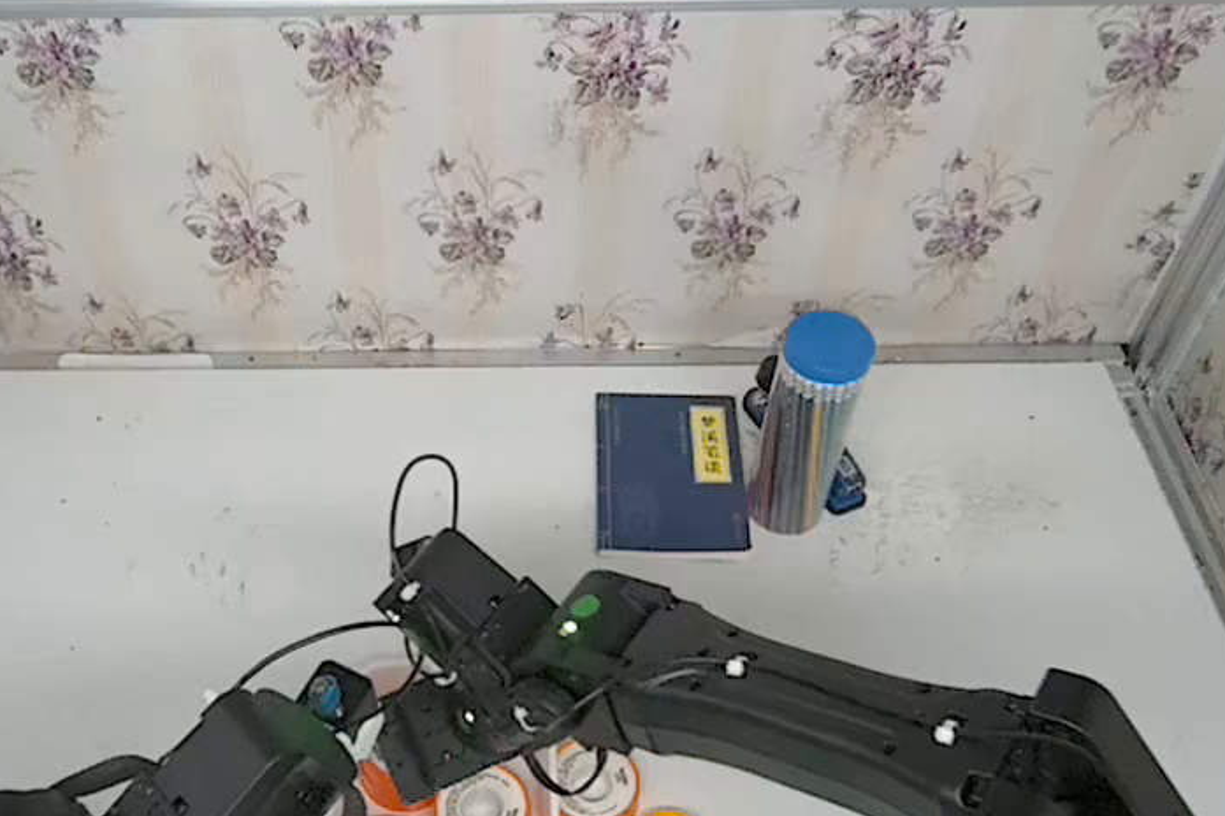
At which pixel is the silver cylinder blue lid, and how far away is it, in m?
(809, 438), 1.009 m
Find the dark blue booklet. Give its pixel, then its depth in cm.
(668, 466), 114.0 cm
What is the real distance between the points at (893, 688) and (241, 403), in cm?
80.5
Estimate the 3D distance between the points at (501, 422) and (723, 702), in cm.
64.6
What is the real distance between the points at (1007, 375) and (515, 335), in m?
0.482
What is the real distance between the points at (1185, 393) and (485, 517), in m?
0.700
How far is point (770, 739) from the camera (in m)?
0.564
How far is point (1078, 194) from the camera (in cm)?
115.2
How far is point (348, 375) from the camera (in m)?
1.251
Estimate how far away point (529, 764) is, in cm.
76.5
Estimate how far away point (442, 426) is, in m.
1.197
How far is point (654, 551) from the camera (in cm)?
109.0
